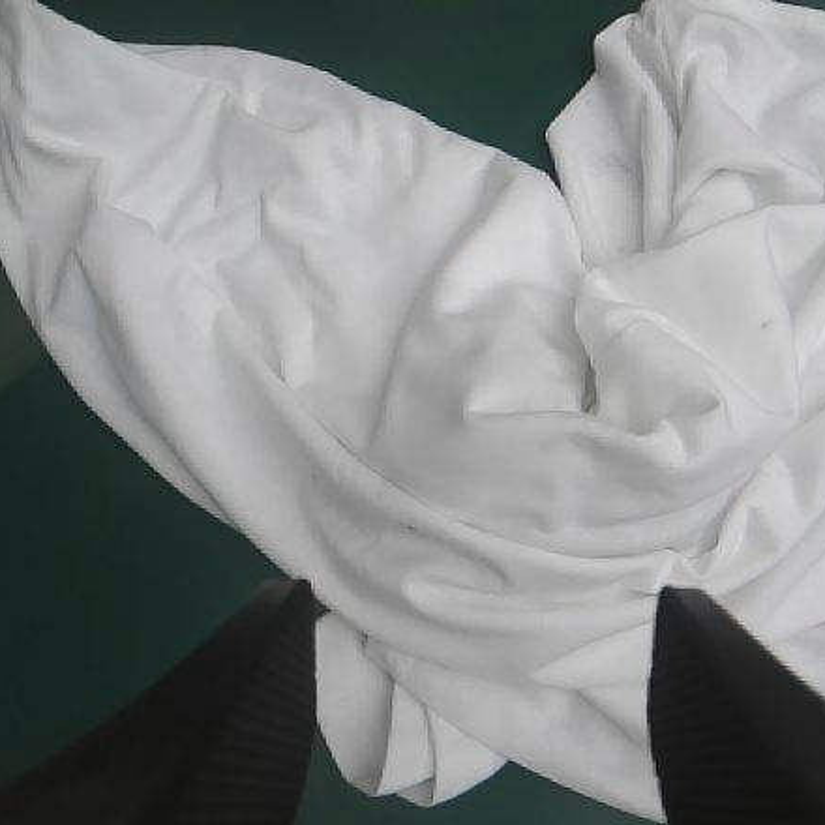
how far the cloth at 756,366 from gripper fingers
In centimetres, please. About 27.7 cm
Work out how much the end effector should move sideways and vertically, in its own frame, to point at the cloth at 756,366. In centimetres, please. Right: 11.2 cm and down: 4.3 cm
